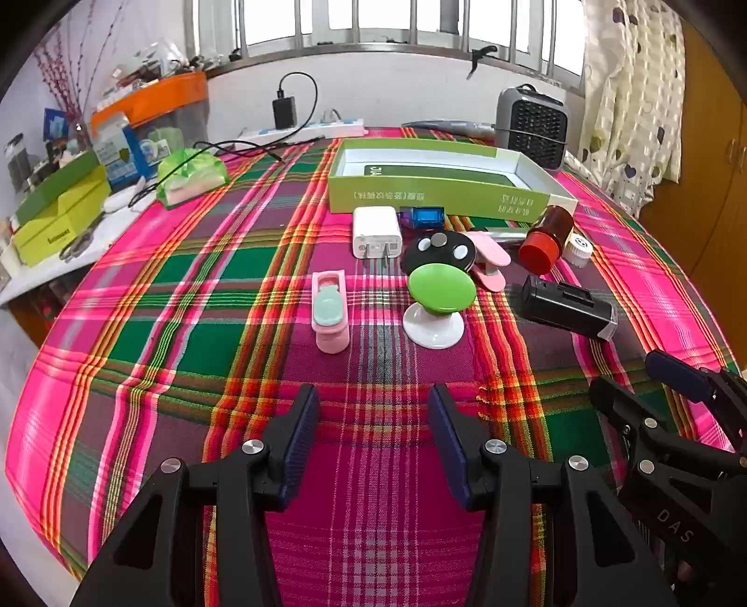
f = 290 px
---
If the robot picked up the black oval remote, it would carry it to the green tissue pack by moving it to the left in the frame.
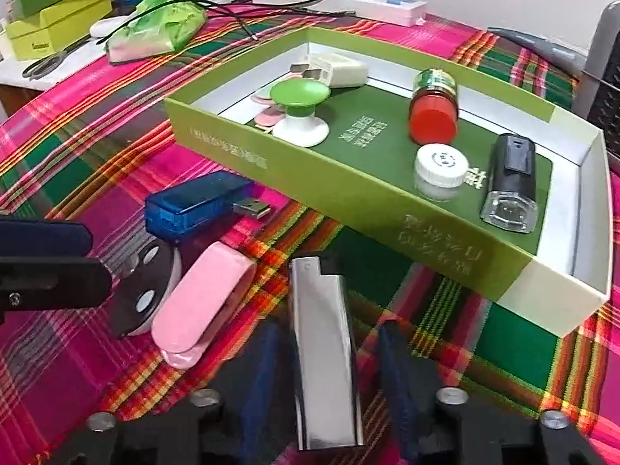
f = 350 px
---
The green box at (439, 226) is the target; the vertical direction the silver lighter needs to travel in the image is up.
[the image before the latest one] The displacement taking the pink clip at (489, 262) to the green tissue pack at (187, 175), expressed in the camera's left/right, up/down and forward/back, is 0.294 m left, 0.140 m up and 0.107 m forward.
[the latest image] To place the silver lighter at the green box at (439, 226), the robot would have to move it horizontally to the right in the image.
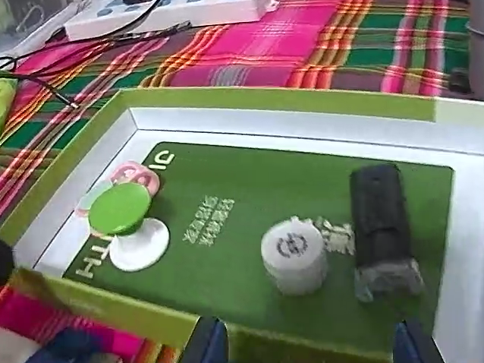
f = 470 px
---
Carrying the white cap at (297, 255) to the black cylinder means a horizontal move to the right in the frame.
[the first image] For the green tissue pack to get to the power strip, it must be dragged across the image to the right.
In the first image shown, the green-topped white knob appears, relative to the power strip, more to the right.
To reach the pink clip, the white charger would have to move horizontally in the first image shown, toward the right.
